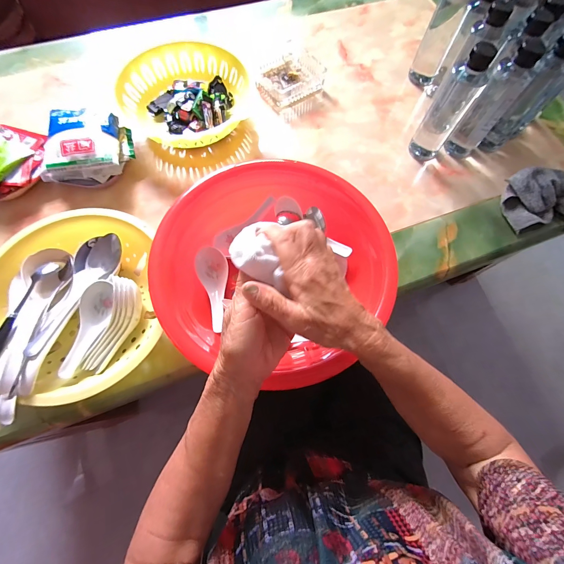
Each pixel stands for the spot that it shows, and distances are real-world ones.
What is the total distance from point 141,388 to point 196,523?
191 mm

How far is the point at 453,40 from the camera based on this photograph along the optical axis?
529mm

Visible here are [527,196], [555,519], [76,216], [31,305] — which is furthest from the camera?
[527,196]

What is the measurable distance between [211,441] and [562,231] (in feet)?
2.12

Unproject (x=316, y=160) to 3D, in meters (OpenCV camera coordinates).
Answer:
(0.066, -0.233, 0.542)

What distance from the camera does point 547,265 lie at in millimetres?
1044

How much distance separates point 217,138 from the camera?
0.49 metres

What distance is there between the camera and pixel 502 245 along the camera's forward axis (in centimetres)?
47.1

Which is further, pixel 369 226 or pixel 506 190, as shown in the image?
pixel 506 190

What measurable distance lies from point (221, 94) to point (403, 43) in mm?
443

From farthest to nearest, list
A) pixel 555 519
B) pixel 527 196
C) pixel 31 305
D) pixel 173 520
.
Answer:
pixel 527 196, pixel 31 305, pixel 173 520, pixel 555 519

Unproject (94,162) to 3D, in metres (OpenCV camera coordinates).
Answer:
(-0.299, -0.192, 0.452)

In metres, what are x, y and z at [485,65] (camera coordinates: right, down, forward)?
(0.278, -0.297, 0.387)

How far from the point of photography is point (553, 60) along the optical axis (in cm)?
41.5

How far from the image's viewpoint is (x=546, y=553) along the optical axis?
18.7cm

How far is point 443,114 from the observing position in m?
0.45

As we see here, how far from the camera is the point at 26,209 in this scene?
485mm

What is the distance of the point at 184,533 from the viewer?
246 mm

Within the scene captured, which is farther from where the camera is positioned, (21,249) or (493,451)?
(21,249)

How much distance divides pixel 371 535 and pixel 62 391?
1.167 feet

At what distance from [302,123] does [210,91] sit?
0.19m

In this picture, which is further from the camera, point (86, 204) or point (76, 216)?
point (86, 204)

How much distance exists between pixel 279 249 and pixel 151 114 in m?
0.47
